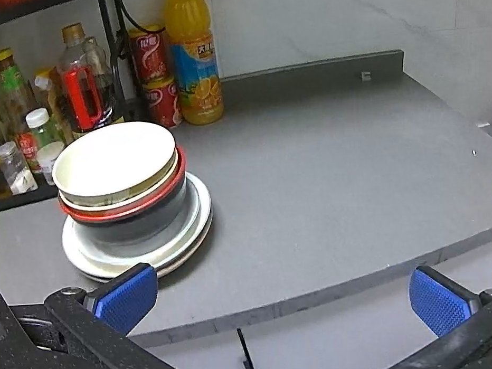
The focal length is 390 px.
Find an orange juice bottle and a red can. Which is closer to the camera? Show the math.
Orange juice bottle: pixel (187, 13), depth ≈ 60.4 cm
Red can: pixel (161, 94), depth ≈ 68.2 cm
Depths: 60.4 < 68.2
Answer: orange juice bottle
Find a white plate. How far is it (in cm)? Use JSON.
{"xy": [172, 252], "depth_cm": 42.0}
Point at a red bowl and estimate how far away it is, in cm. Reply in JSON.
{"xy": [117, 214], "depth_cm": 37.2}
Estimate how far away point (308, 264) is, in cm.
43.8
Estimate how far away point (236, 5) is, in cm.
70.1
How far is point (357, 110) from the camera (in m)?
0.719
